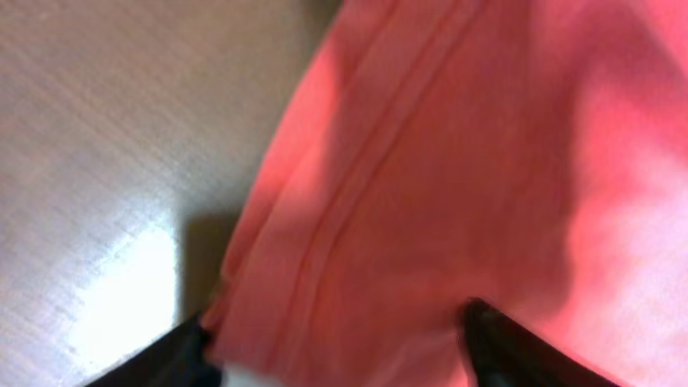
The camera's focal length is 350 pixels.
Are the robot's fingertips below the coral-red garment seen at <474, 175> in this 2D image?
Yes
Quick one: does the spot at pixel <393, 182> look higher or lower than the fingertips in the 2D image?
Higher
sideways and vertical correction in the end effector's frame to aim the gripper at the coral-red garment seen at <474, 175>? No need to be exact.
4 centimetres to the right and 3 centimetres up
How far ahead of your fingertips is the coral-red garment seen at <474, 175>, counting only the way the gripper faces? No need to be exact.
About 2 centimetres
